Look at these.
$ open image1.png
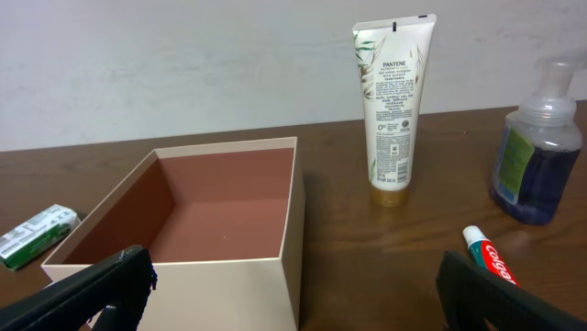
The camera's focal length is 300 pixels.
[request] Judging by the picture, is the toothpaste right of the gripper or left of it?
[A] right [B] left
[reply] [A]
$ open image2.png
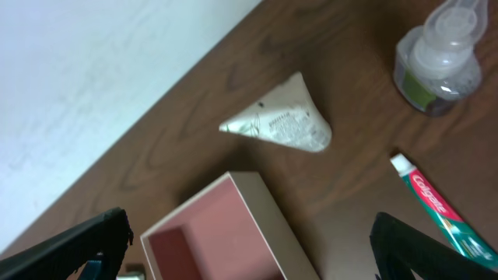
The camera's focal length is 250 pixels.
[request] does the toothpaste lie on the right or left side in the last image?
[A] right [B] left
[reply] [A]
